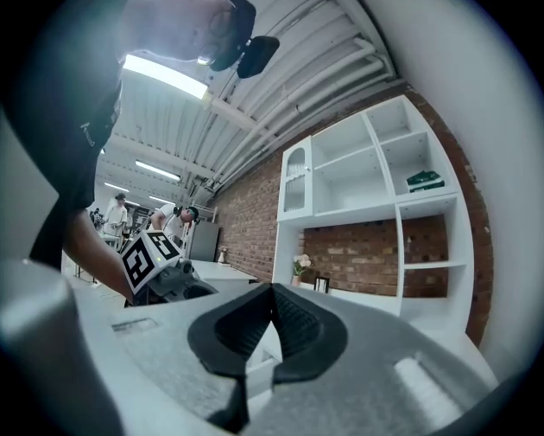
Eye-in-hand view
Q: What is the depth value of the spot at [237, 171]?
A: 256 centimeters
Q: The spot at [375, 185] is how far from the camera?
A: 71 centimeters
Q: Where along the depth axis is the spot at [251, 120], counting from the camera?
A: 183 centimeters
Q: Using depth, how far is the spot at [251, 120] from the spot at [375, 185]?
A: 205 centimeters
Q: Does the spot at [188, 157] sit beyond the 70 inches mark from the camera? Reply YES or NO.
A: YES
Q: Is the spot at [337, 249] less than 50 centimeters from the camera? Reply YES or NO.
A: NO
